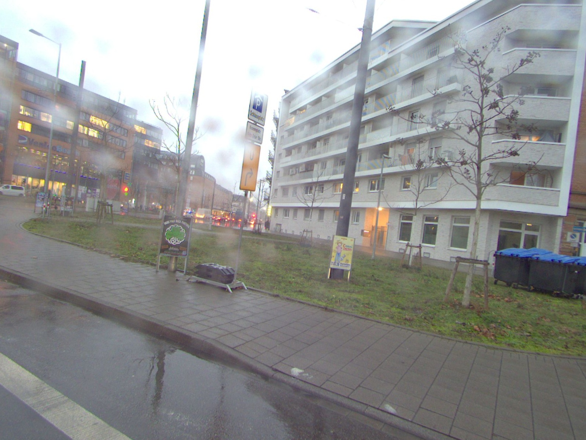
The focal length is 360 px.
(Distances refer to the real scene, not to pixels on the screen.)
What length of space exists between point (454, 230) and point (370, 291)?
830 inches

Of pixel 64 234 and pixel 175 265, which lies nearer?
pixel 175 265

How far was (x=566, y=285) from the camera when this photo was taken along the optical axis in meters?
12.7

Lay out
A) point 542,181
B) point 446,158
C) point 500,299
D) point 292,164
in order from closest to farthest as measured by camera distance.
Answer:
point 446,158
point 500,299
point 542,181
point 292,164

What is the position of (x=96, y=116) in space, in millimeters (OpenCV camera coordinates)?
(-9194, -4648, 16756)

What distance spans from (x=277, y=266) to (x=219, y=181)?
5249 millimetres

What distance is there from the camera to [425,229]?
30.1 meters

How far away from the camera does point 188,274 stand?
8.13 m

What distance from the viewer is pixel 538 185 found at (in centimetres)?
2603

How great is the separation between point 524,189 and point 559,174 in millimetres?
2453

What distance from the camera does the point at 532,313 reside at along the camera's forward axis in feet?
28.9

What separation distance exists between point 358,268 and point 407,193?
19.4 m

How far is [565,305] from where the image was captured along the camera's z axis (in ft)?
35.6

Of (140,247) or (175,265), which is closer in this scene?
(175,265)

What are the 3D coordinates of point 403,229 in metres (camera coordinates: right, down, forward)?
(9.80, 0.82, 32.50)

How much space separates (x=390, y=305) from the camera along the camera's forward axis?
778cm

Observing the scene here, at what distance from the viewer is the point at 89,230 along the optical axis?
49.6 ft

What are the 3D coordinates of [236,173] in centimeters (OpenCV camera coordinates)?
(-110, -86, 703)

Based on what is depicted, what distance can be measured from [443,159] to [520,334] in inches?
131

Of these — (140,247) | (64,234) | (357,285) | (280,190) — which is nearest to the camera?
(357,285)

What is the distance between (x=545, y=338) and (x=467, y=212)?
70.6 feet

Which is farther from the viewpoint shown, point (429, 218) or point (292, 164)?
point (292, 164)

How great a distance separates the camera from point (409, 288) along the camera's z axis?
33.5 ft
